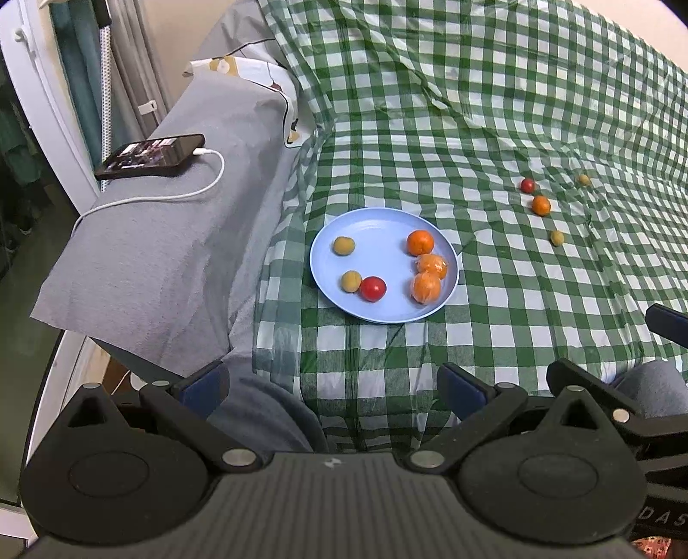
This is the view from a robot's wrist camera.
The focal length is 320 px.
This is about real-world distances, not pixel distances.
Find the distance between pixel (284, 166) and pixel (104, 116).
456 mm
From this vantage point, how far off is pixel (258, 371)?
338 mm
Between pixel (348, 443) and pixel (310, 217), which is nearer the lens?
Pixel (348, 443)
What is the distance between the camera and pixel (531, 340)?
355 mm
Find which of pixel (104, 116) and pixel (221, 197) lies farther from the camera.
Pixel (104, 116)
